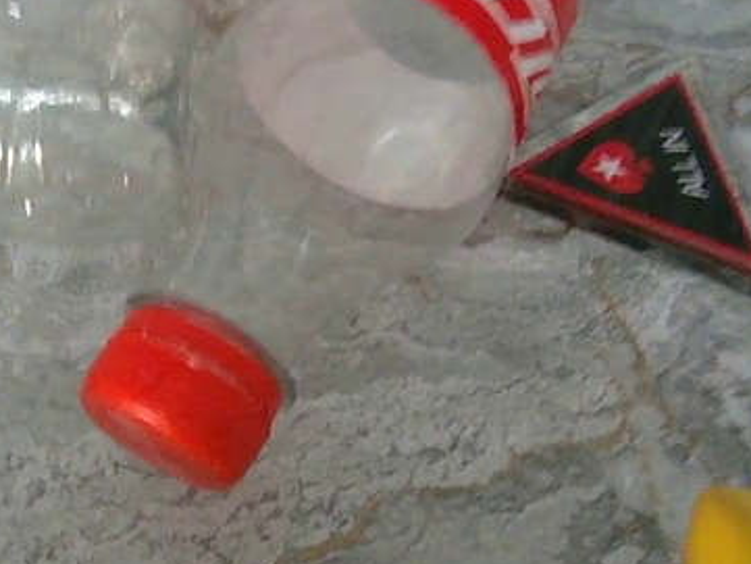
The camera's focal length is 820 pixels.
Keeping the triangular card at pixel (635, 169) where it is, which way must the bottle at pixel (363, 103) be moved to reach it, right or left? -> right
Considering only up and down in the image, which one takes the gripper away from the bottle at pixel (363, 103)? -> down
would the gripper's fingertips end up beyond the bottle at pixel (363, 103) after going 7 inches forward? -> yes
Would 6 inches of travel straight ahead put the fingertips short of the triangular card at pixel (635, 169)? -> no
